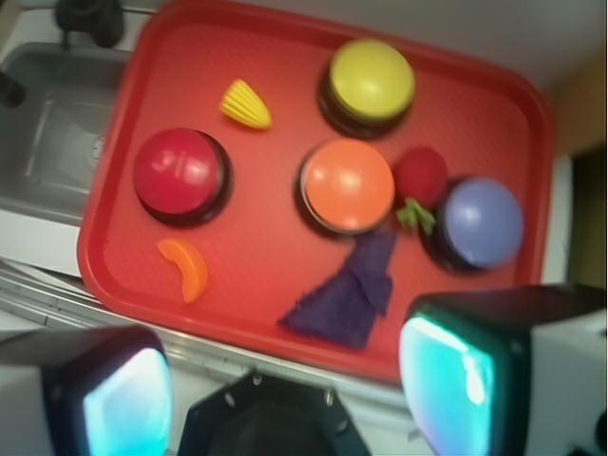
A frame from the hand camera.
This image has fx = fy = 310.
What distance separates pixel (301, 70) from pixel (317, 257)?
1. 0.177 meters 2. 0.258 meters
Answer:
1.
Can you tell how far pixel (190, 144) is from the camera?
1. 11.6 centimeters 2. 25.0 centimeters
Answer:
2.
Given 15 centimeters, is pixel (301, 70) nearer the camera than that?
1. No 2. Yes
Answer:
1.
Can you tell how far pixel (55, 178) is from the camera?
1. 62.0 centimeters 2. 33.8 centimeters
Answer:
2.
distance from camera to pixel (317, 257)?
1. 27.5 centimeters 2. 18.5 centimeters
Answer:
1.
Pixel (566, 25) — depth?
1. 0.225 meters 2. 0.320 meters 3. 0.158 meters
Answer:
1.
